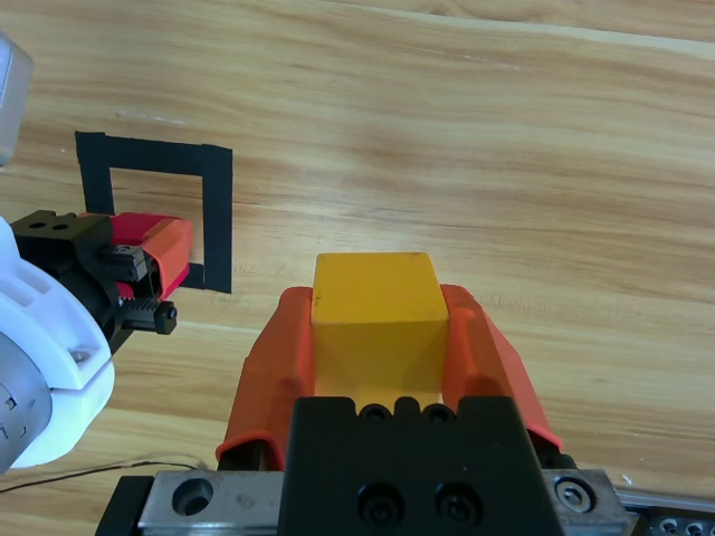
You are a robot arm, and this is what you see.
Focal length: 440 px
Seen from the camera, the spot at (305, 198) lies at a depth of 28.8 centimetres.
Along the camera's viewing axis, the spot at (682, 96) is 25.5 centimetres out.
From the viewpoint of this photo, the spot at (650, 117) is 26.0 centimetres away.
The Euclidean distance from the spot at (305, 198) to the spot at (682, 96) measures 23.4 centimetres.
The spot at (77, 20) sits 25.4 centimetres from the camera.
